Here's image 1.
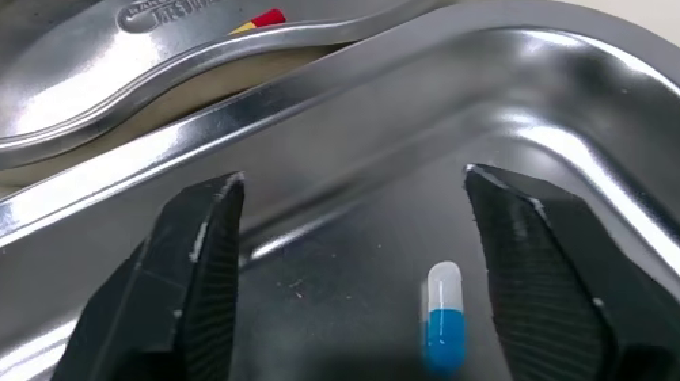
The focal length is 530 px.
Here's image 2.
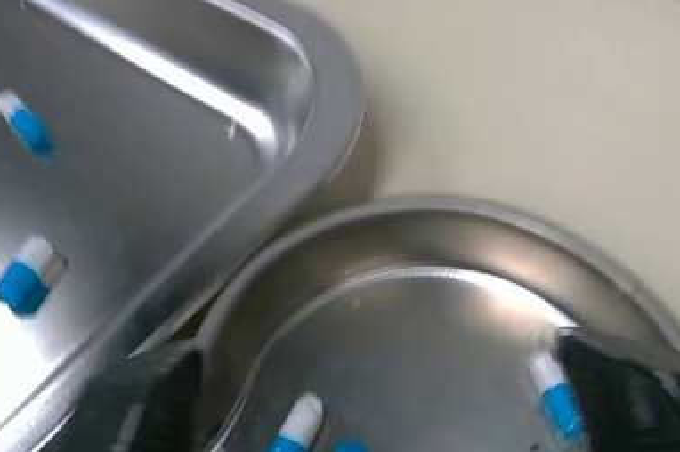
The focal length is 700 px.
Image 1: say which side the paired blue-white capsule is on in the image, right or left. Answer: right
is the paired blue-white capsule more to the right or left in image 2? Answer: left
